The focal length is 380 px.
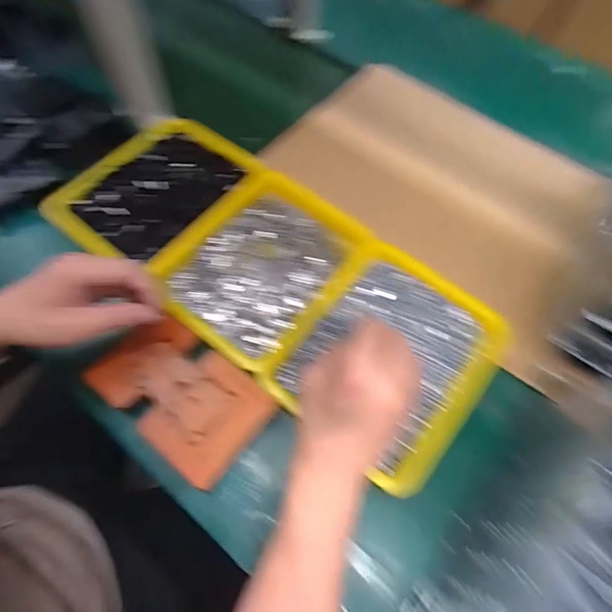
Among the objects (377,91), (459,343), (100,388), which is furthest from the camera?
(377,91)

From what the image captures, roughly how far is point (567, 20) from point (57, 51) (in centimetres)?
181.5

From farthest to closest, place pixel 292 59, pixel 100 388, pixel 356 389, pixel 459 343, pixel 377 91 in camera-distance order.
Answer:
pixel 292 59 → pixel 377 91 → pixel 459 343 → pixel 100 388 → pixel 356 389

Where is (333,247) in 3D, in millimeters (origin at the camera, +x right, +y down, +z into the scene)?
(33, -71, 457)

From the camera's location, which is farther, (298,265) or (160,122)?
(160,122)

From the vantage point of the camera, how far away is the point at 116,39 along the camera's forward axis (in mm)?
590

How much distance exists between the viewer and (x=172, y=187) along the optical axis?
1.593 ft

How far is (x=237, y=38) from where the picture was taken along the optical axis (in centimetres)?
78.5

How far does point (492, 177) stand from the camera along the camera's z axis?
67.9 cm

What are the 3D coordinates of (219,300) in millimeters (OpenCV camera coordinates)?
(-97, -6, 423)

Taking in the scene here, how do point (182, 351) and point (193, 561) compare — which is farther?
point (193, 561)

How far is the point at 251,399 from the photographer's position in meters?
0.364

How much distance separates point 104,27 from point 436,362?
0.667 metres

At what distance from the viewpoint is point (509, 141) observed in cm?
63.1

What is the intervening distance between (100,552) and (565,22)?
216.4 centimetres

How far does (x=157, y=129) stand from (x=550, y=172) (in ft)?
2.062

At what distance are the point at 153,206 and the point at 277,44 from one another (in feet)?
1.830

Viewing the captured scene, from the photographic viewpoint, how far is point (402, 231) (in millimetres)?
662

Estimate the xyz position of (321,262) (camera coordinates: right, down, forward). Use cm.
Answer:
(1.9, -5.2, 45.0)

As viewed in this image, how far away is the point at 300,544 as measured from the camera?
284mm

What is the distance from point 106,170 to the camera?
47.5cm

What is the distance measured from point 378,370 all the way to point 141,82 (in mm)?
738
